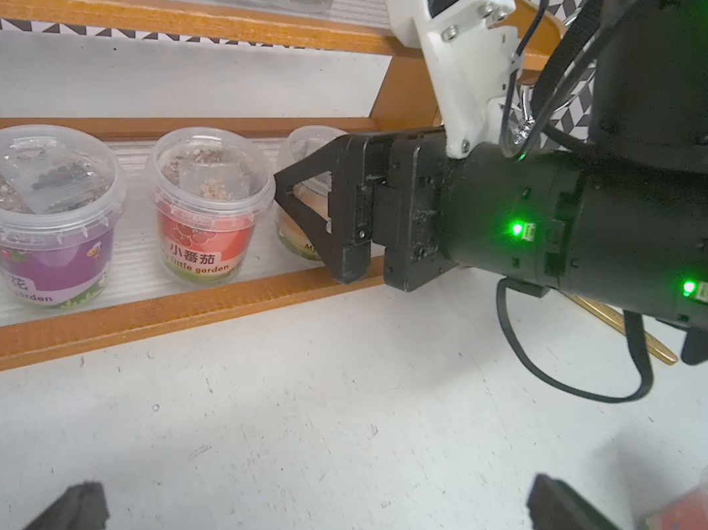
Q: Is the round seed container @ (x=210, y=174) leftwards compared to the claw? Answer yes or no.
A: yes
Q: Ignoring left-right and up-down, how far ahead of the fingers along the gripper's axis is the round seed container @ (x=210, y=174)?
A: 178 millimeters
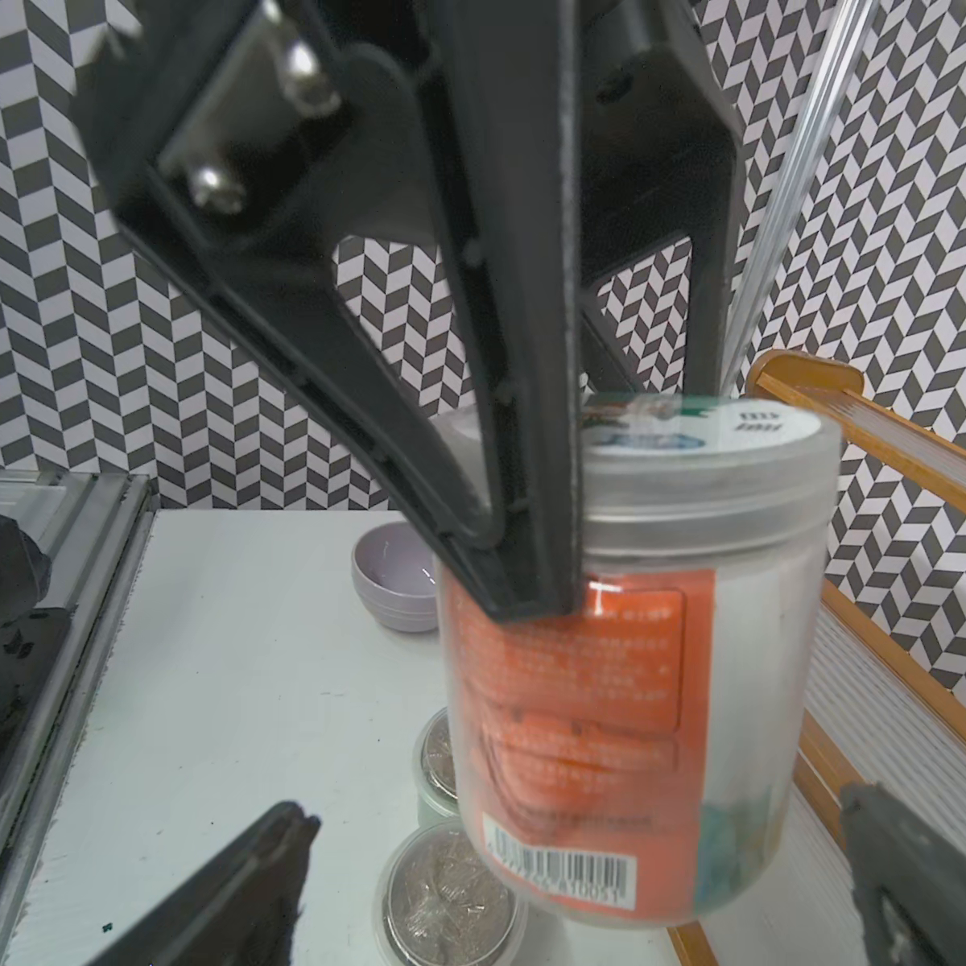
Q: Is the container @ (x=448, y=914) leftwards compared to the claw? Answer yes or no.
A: yes
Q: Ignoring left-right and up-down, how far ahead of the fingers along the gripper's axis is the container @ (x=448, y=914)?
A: 97 millimeters
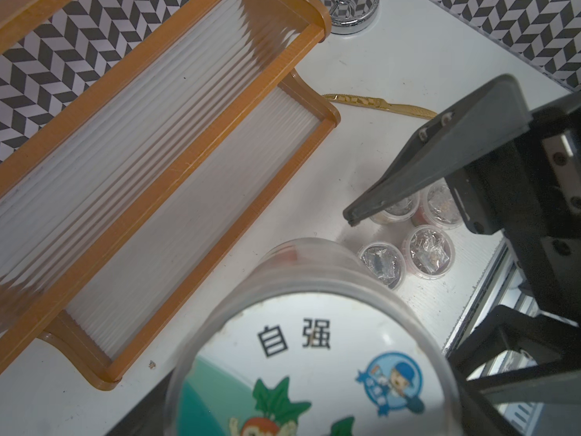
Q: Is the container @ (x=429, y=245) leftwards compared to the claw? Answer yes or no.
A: no
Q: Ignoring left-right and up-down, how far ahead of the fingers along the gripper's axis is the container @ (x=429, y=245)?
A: 244 millimeters
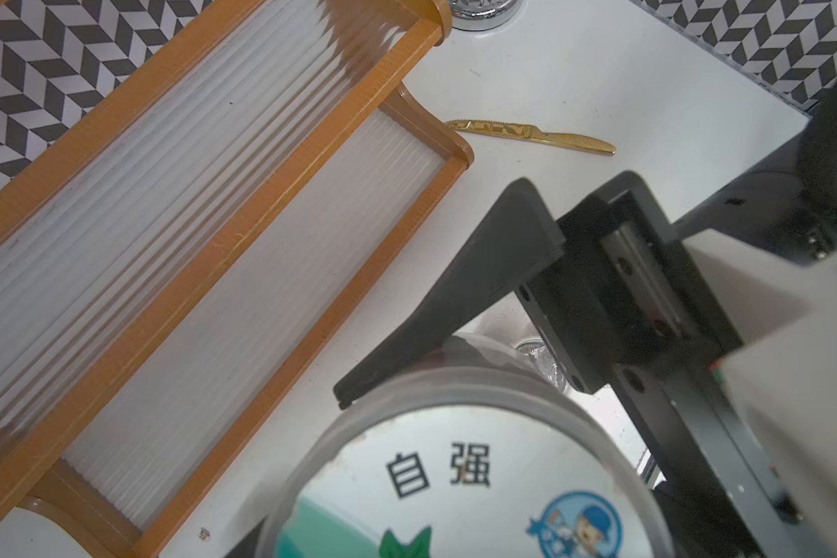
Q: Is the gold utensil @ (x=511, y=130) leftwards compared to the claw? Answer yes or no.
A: no
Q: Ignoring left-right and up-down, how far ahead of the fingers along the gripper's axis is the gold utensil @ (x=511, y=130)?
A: 438 millimeters
